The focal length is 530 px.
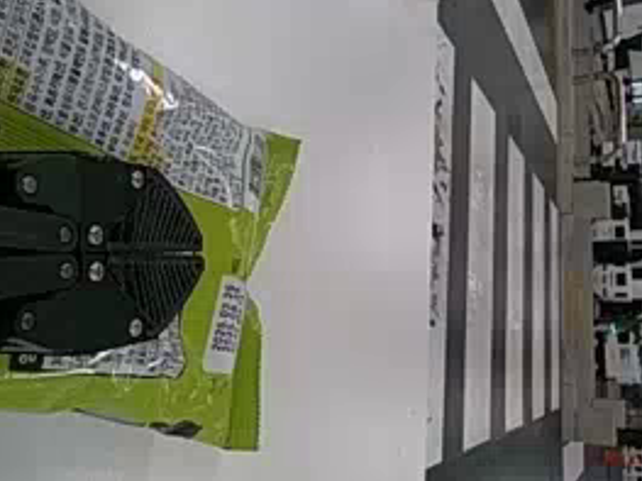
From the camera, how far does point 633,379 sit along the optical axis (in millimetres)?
8062

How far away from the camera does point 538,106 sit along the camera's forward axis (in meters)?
5.124

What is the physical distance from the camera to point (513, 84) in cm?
424.3

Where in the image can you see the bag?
(220, 240)

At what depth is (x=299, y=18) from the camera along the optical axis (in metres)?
0.374

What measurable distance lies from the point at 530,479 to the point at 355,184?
15.438ft

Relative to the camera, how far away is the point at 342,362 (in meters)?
0.397

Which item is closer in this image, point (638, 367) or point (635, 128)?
point (638, 367)

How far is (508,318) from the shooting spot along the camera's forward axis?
3.842 metres

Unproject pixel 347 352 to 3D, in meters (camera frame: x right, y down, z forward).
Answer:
(0.021, 0.086, 0.402)

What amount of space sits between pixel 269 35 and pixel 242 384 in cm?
22.2

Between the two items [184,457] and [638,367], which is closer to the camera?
[184,457]

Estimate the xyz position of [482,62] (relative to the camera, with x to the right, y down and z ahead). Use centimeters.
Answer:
(109.2, -120.3, 350.8)

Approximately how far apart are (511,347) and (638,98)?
12386 millimetres

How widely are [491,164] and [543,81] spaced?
2473mm

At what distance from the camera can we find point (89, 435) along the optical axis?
0.743ft

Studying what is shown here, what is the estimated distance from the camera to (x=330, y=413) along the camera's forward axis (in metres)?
0.379

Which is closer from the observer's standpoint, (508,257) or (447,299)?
(447,299)
